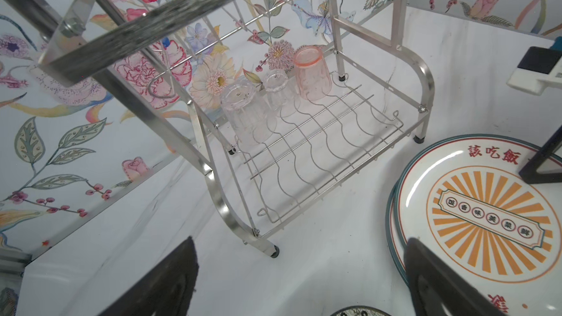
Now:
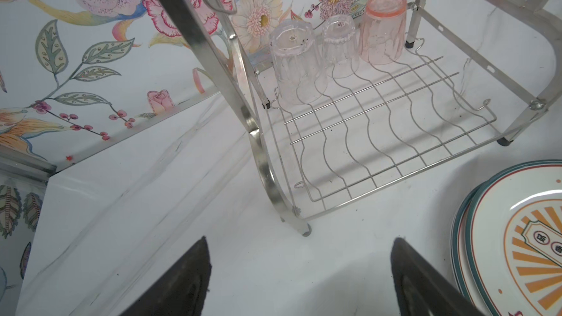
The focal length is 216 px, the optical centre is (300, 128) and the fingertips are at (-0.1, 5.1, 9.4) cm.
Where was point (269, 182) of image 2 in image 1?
[227, 213]
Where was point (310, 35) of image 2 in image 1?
[251, 90]
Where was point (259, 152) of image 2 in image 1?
[215, 190]
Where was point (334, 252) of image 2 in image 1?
[298, 265]
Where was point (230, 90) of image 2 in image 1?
[185, 147]
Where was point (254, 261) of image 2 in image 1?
[231, 292]
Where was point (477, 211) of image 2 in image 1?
[401, 195]
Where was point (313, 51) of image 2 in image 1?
[257, 101]
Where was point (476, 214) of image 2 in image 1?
[400, 198]
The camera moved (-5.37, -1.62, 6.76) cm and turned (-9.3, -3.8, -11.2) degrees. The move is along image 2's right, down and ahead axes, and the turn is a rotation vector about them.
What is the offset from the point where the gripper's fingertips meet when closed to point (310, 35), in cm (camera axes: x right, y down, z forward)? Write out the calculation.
Match in image 1: (251, 90)
Lens distortion: small
With the camera's turn undone = (251, 90) rotated by (9.3, 3.8, 11.2) degrees = (276, 45)
Parallax in x = 276 - 310 = -34 px
Pixels from centre = 276 - 300 = -24 px
Depth = (focal length · move right - pixels from centre · move ahead) / parallax = (216 · (-5.37) - (-24) · 6.76) / (-34) = (-1159.92 - (-162.24)) / (-34) = -997.68 / (-34) = 29.3 cm
Right of the camera ≈ 1.4 cm
Down from the camera ≈ -11.8 cm
Offset = (right, down, depth) - fingertips = (1.4, -11.8, 29.3) - (-0.1, 5.1, 9.4) = (1.5, -16.9, 19.9) cm
Between the fingers? no
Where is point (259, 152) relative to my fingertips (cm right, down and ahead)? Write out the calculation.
Match in image 1: (215, 190)
Lens distortion: small
With the camera's turn undone = (215, 190) rotated by (9.3, 3.8, 11.2) degrees = (227, 137)
Parallax in x = 227 - 259 = -32 px
Pixels from centre = 227 - 300 = -73 px
Depth = (focal length · move right - pixels from centre · move ahead) / parallax = (216 · (-5.37) - (-73) · 6.76) / (-32) = (-1159.92 - (-493.48)) / (-32) = -666.44 / (-32) = 20.8 cm
Right of the camera ≈ -4.0 cm
Down from the camera ≈ 2.1 cm
Offset = (right, down, depth) - fingertips = (-4.0, 2.1, 20.8) - (-0.1, 5.1, 9.4) = (-3.9, -3.0, 11.4) cm
Between the fingers? no
